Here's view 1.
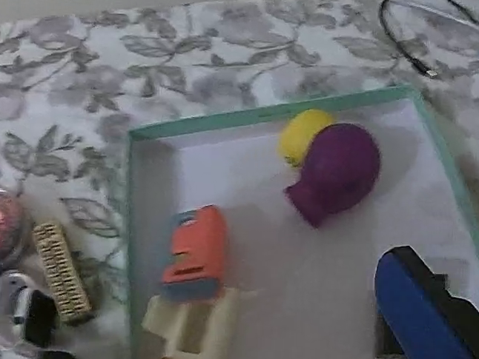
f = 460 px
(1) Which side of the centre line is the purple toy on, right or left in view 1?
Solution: right
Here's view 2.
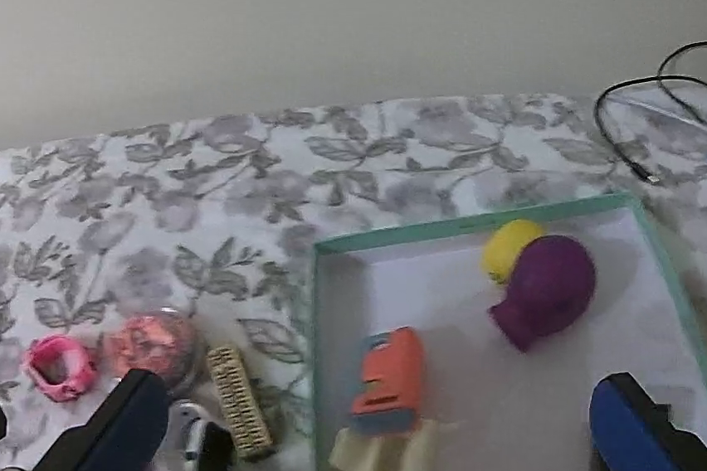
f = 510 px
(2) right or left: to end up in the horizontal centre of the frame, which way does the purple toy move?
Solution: left
